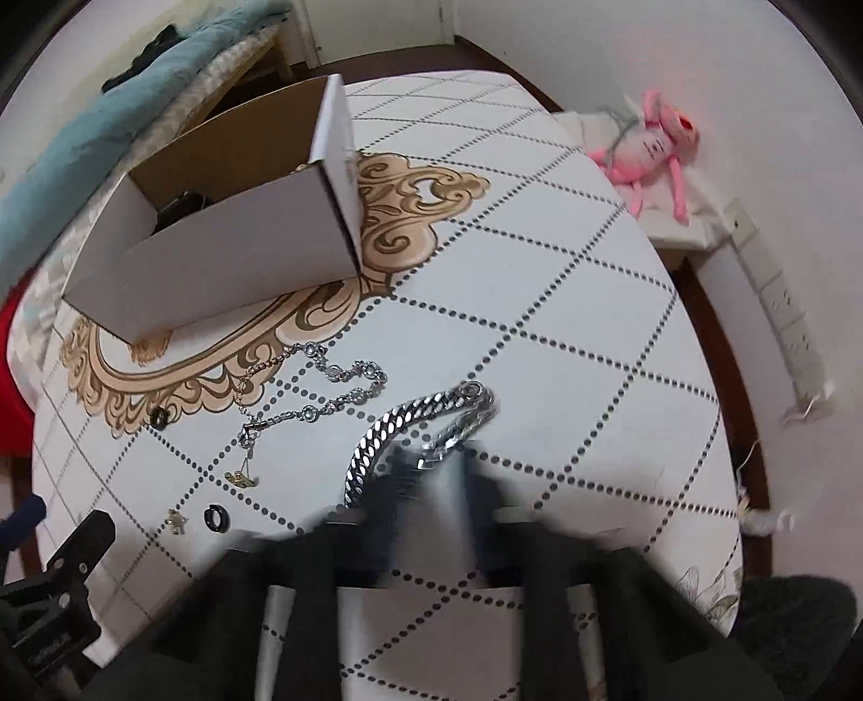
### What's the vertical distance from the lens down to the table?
The camera is at 0.132 metres.

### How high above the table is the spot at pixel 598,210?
Its height is 0.000 metres.

